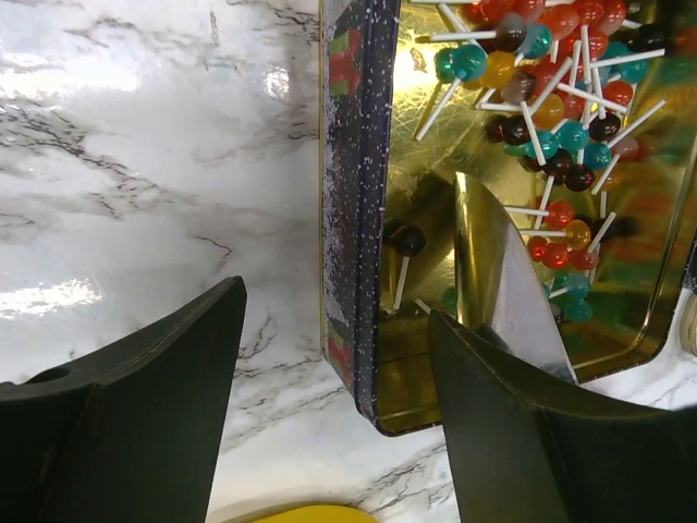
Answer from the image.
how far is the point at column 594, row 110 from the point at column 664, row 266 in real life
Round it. about 9cm
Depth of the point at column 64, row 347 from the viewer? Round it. about 16cm
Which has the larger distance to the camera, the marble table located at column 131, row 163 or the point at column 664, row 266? the point at column 664, row 266
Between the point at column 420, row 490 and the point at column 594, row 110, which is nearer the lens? the point at column 594, row 110
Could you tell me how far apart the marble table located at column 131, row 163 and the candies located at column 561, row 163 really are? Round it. about 19cm
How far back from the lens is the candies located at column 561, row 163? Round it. about 21cm
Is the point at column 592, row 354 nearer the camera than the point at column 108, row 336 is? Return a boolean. false
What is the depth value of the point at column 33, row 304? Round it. about 15cm
